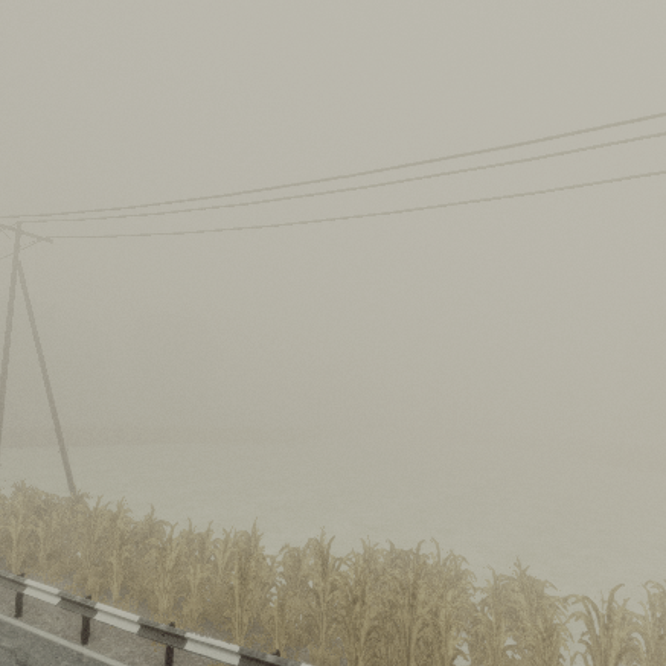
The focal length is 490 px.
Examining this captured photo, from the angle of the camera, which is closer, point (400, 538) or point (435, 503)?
point (400, 538)

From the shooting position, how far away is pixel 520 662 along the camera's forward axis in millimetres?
8457

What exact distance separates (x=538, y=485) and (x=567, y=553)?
18674mm

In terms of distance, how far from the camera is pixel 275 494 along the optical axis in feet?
91.0

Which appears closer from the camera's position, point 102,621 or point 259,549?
point 102,621

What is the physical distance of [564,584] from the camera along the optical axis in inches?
618

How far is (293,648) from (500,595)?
4.57 m

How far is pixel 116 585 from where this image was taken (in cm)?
1025

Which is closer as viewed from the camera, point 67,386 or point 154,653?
point 154,653

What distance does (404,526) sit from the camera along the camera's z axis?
2221cm

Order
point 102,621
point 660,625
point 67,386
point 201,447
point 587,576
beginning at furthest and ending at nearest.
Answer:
1. point 67,386
2. point 201,447
3. point 587,576
4. point 660,625
5. point 102,621

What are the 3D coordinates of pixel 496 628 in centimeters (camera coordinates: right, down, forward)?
(270, 503, 826)

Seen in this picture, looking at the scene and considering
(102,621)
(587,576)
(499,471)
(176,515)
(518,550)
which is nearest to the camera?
(102,621)

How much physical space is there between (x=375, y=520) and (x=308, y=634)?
46.6ft

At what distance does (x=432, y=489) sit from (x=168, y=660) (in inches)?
1097

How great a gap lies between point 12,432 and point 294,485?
27.4 metres
